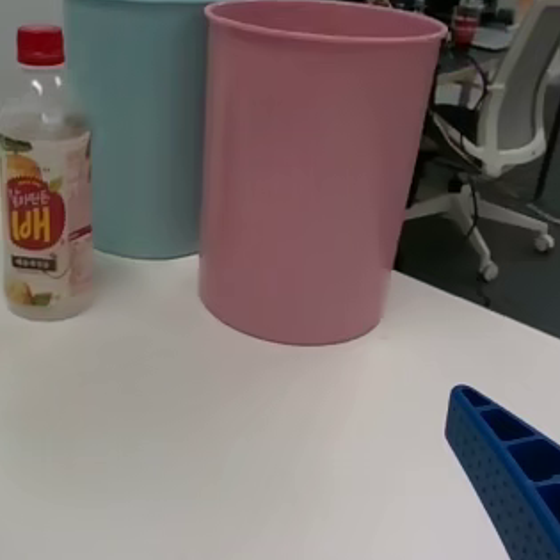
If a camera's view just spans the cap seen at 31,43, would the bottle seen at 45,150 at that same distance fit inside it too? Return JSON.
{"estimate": "no"}

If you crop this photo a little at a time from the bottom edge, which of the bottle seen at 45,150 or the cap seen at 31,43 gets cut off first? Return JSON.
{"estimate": "the bottle"}

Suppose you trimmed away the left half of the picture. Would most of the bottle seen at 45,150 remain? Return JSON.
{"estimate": "no"}

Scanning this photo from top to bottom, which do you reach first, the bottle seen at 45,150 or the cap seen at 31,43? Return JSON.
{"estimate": "the cap"}

